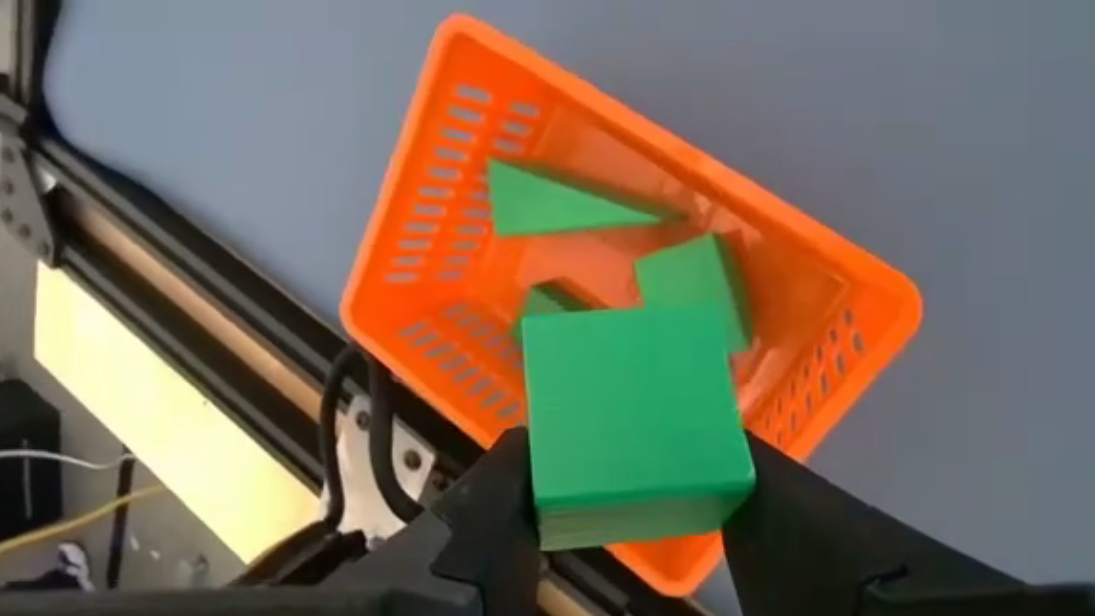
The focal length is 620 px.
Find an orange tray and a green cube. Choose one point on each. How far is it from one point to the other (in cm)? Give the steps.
Orange tray: pixel (452, 132), depth ≈ 20.3 cm
Green cube: pixel (638, 421), depth ≈ 8.9 cm
Offset across the image ≈ 9.5 cm
Depth offset = 20.3 - 8.9 = 11.4 cm
Distance = sqrt(offset across the image^2 + depth offset^2) = sqrt(9.5^2 + 11.4^2) = 14.8 cm
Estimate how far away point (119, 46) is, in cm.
31.1
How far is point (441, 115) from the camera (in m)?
0.196
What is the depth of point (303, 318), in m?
0.297
